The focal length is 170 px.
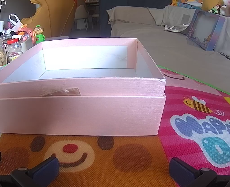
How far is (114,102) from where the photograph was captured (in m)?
0.161

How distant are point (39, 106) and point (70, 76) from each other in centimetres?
15.6

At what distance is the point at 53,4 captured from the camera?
5.454ft

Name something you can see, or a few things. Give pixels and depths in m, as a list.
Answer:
- open pink box (75, 111): 0.166 m
- play mat (224, 129): 0.203 m

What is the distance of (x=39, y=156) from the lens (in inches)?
6.00

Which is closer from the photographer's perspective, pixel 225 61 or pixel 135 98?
pixel 135 98

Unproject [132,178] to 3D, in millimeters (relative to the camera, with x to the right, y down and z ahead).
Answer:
(16, 74, 134)

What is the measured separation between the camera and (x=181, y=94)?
0.891ft

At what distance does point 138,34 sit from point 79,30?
285.0cm

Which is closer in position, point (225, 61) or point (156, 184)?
point (156, 184)

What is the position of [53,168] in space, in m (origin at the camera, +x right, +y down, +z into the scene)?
(-0.045, 0.053, 0.108)

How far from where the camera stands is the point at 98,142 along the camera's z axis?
173mm

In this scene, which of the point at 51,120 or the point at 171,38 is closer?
the point at 51,120

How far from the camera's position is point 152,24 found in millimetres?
1855

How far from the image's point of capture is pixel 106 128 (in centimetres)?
17.7

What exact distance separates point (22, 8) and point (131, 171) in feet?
14.677

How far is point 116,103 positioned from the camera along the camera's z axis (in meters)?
0.162

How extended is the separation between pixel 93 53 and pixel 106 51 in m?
0.026
